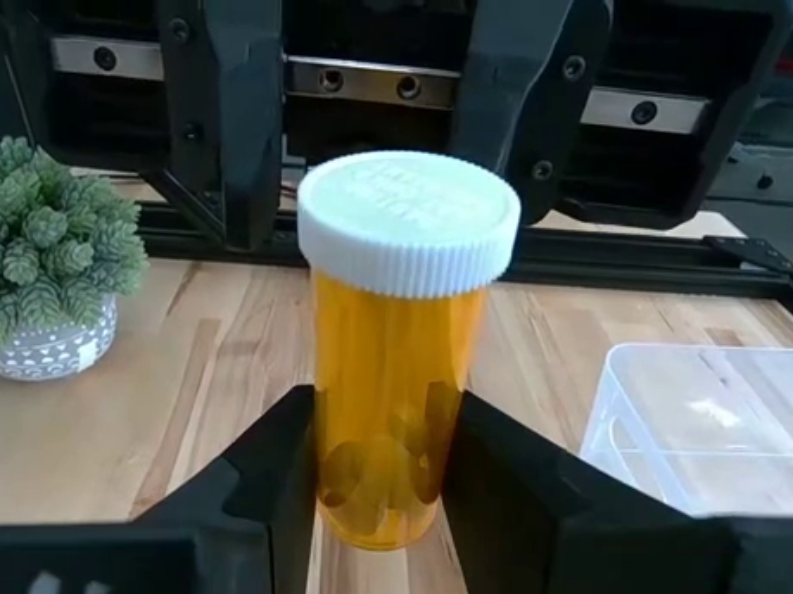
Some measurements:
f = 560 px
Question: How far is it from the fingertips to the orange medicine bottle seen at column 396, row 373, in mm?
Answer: The orange medicine bottle seen at column 396, row 373 is 34 millimeters away.

